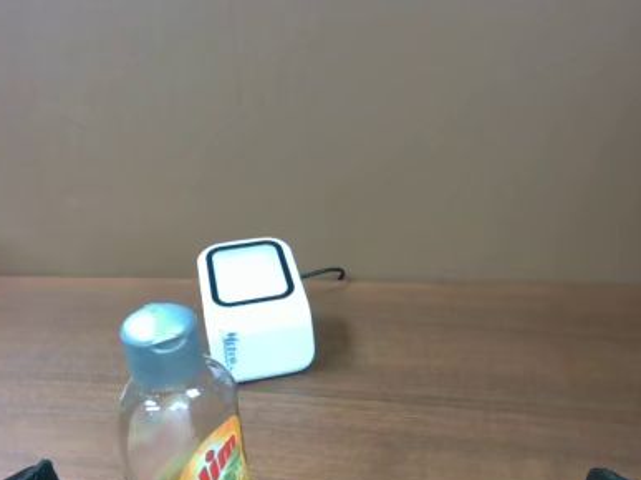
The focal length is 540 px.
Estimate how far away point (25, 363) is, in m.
0.522
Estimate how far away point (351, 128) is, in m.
0.567
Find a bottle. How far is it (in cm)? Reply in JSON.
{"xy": [179, 414], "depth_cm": 22.9}
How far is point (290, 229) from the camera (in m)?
0.633
